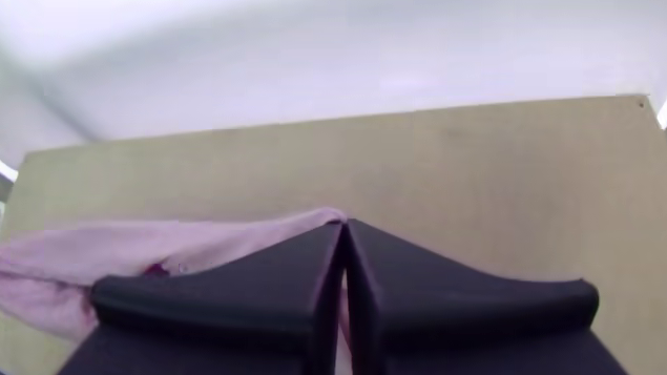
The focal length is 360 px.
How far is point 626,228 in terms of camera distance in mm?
309

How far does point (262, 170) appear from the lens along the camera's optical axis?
452 mm

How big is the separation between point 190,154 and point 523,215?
1.441 feet

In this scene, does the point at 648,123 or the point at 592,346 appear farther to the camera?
the point at 648,123

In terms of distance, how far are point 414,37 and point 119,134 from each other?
0.632 meters

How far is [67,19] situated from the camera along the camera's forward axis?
0.391m

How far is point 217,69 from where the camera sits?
19.98 inches

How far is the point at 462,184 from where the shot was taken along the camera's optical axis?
385 mm

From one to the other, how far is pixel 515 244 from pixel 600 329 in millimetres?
141

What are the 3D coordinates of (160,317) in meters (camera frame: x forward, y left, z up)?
(0.040, 0.022, -0.017)

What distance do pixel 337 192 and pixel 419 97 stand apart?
9.53 inches

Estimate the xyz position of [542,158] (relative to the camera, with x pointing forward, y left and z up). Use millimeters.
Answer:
(373, -244, 28)

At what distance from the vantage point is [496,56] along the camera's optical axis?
1.514ft

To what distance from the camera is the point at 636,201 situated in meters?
0.317

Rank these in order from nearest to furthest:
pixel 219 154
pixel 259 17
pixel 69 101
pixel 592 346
pixel 592 346
pixel 259 17
pixel 219 154
pixel 69 101

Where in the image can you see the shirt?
[95, 257]

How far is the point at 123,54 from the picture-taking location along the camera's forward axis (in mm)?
469
